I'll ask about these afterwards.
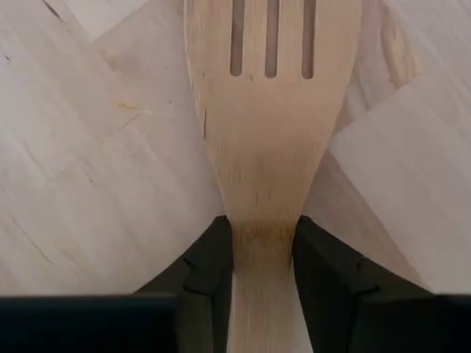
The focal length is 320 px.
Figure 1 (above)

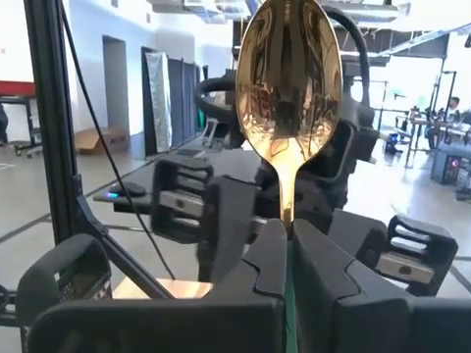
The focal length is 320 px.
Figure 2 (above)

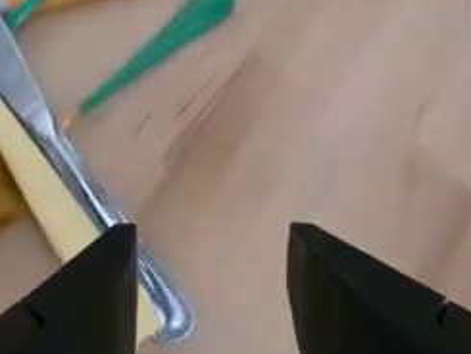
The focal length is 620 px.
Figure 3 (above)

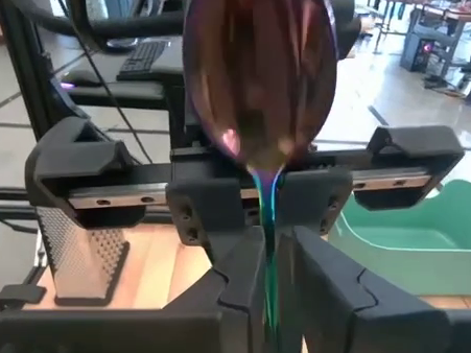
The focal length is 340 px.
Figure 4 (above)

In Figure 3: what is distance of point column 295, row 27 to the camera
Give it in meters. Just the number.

0.309

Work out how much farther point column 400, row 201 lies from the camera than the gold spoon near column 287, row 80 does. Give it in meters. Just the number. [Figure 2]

3.661

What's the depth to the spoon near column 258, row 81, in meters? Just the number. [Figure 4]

0.098

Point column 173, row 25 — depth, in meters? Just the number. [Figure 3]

0.281

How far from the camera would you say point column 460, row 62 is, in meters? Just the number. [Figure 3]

0.347

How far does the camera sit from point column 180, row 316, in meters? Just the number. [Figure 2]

0.035

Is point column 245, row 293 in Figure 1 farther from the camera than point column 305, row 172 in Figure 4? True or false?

False.

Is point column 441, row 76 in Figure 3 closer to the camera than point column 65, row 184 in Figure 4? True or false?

False.

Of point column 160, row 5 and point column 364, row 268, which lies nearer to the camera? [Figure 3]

point column 364, row 268

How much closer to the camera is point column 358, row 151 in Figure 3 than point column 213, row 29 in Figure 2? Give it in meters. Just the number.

5.572

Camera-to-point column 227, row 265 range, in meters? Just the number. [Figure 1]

0.079

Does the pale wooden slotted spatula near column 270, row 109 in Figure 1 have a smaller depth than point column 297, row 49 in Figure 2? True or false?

True.

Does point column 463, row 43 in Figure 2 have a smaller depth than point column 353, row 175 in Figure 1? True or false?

False.

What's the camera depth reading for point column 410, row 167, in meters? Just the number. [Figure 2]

5.219

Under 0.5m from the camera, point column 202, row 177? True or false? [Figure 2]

True.

